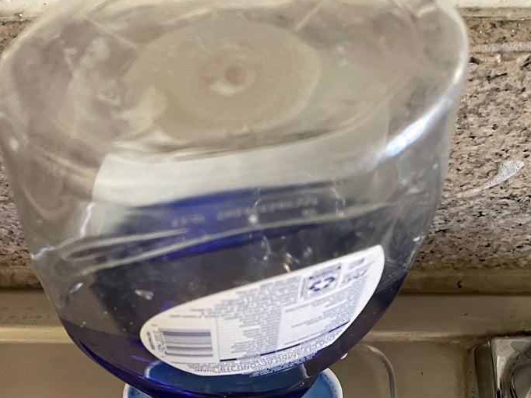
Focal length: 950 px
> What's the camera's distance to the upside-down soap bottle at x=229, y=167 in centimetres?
26.3 cm
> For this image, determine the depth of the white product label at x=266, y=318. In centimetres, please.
26.5 cm
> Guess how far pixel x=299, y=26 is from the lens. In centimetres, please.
28.3 cm
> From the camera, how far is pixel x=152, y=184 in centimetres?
26.8 cm
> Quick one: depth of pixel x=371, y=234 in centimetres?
28.9 cm
